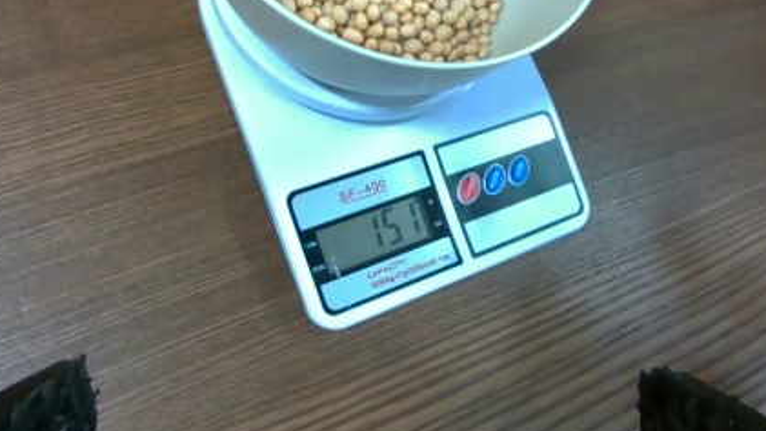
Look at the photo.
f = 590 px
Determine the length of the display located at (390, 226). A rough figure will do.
5cm.
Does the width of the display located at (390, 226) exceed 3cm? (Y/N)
N.
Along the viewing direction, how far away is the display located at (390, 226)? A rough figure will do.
26cm.
